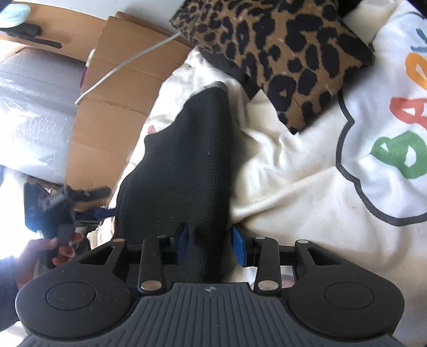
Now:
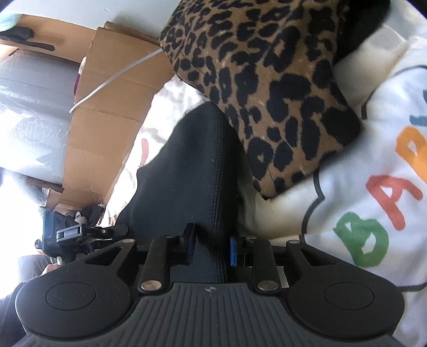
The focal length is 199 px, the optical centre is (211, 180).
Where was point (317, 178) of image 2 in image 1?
[343, 103]
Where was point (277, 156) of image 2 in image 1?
[301, 84]
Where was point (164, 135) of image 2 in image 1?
[172, 117]
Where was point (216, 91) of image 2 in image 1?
[232, 46]
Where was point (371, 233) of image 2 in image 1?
[409, 147]
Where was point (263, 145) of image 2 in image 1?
[285, 80]
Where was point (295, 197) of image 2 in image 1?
[325, 126]
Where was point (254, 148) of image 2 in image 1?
[276, 85]
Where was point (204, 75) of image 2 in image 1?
[221, 35]
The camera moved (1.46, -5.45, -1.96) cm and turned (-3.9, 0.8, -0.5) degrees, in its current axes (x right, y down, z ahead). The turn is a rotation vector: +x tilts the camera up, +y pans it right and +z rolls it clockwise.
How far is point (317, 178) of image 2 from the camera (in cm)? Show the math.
Same point in image 1: (343, 103)
Lens distortion: too large to triangulate
Depth by eye ≈ 11.8 cm
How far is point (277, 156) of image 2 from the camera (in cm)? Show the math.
Same point in image 1: (301, 84)
Lens distortion: too large to triangulate
Depth by eye ≈ 12.6 cm
